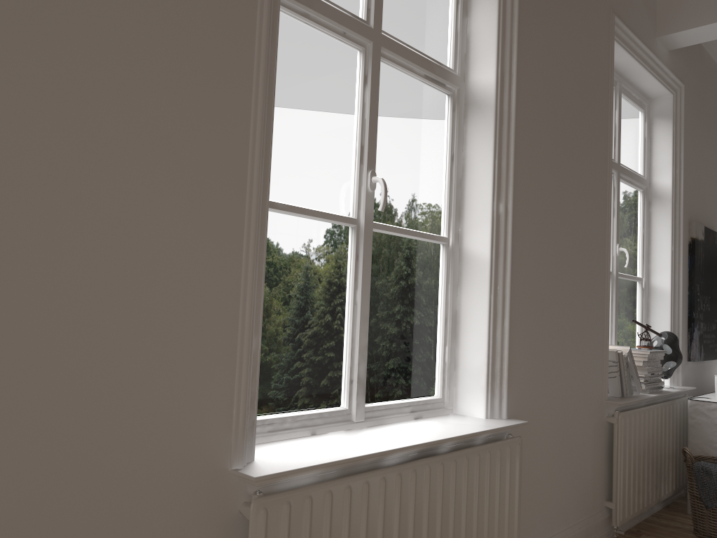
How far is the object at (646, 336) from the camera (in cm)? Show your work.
Edge pixels: (632, 319), (653, 347)
Actual size ≈ 19.8 cm
Apparent size = √((653 − 632)² + (347 − 319)²) = 35 px
Focal length ≈ 620 px
Distance from the camera = focal length × actual size ÷ apparent size = 620 × 19.8 ÷ 35 = 350.7 cm
